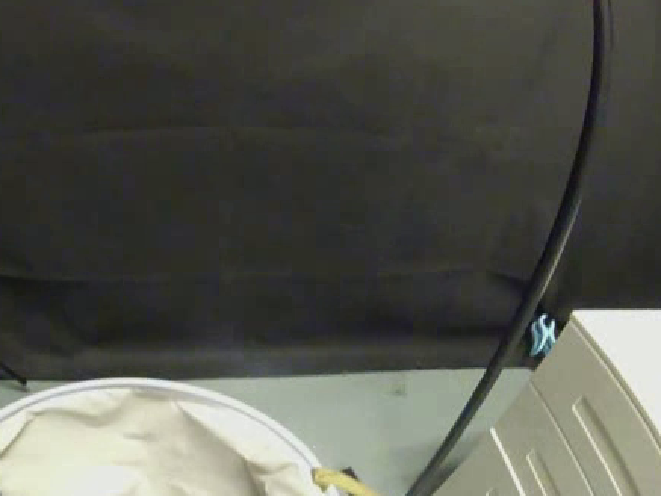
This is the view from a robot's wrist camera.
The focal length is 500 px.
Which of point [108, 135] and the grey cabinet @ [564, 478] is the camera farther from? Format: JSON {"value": "point [108, 135]"}
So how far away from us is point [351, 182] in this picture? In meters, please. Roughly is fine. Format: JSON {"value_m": 0.91}
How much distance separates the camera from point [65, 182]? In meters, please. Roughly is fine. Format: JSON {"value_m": 0.77}
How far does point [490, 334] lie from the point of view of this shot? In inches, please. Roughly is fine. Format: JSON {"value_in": 50}
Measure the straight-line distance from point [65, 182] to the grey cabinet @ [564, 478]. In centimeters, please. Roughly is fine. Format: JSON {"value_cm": 93}
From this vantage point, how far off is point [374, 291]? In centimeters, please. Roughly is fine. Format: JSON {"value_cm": 108}
